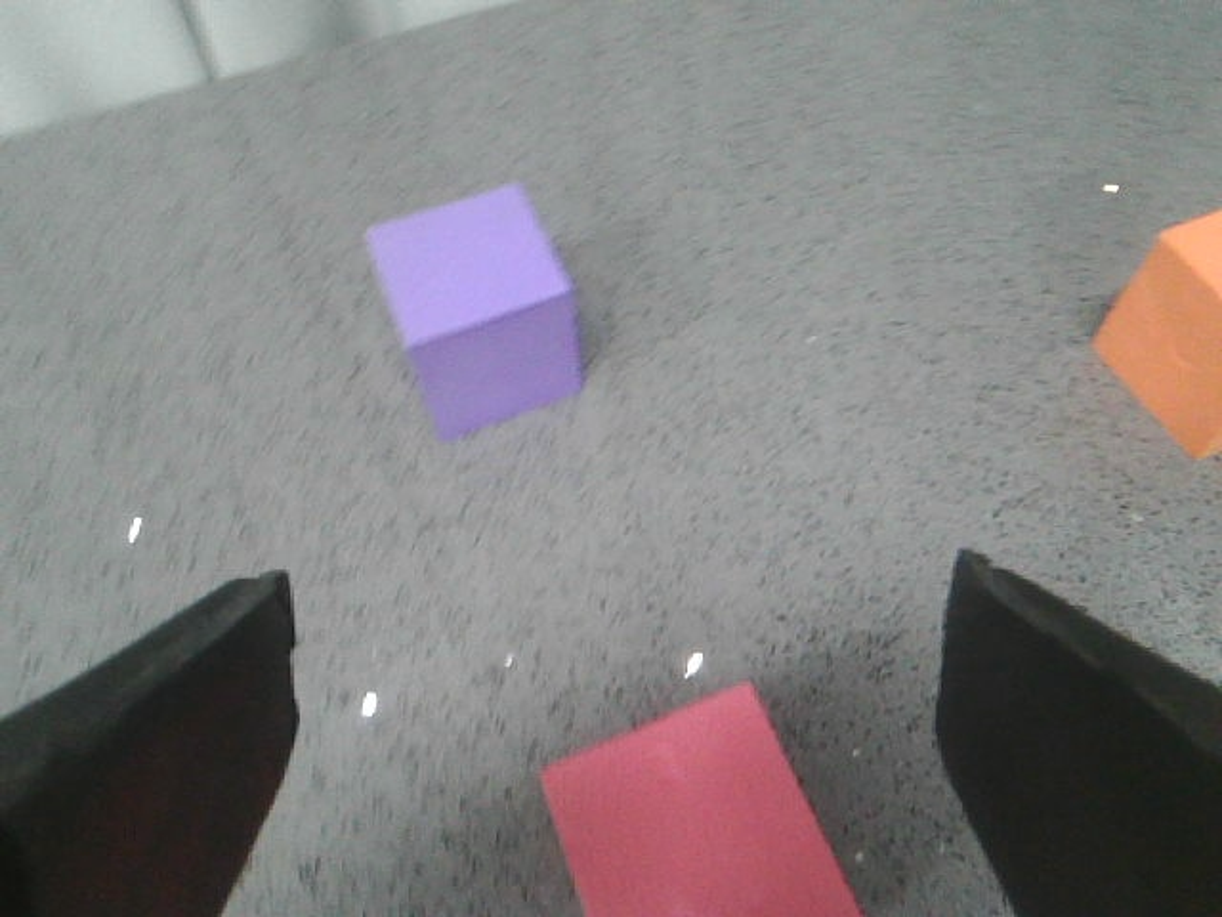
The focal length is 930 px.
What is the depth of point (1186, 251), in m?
0.317
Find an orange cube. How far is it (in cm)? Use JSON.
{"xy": [1159, 335], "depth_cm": 33.8}
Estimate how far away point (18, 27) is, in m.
0.452
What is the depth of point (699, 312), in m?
0.400
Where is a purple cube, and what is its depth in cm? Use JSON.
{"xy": [478, 287], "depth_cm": 33.2}
